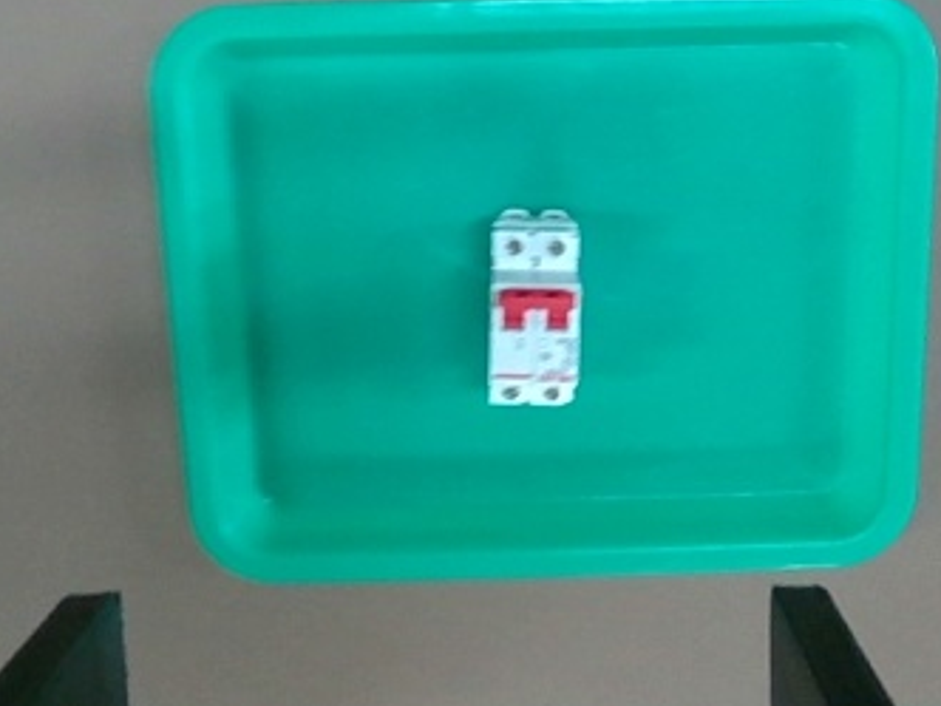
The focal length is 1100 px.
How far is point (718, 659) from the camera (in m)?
0.54
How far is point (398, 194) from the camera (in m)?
0.50
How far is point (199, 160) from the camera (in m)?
0.47
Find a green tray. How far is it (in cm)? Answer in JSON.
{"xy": [219, 489], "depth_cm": 50.5}
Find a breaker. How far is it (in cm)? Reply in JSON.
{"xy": [537, 310], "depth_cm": 43.8}
